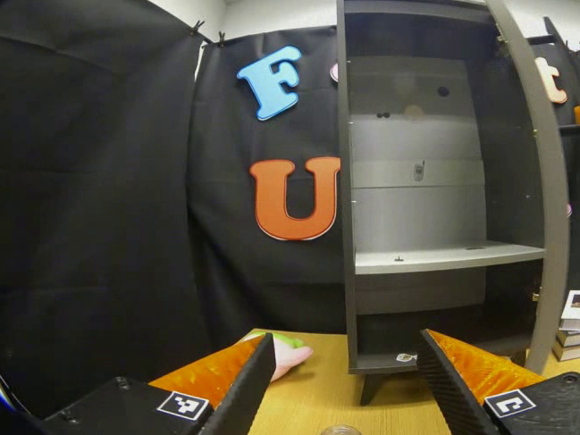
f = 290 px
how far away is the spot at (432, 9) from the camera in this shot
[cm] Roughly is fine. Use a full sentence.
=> From the viewpoint of this photo, the spot at (432, 9) is 38 cm away.
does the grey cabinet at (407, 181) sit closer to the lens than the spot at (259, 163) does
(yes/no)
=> Yes
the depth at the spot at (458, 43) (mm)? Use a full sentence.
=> The spot at (458, 43) has a depth from the camera of 476 mm.
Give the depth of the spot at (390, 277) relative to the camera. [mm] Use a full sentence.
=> The spot at (390, 277) is at a depth of 633 mm.
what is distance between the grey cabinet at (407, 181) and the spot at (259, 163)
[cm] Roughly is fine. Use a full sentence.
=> As the crow flies, the grey cabinet at (407, 181) to the spot at (259, 163) is 49 cm.
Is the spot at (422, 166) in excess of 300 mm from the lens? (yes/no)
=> Yes
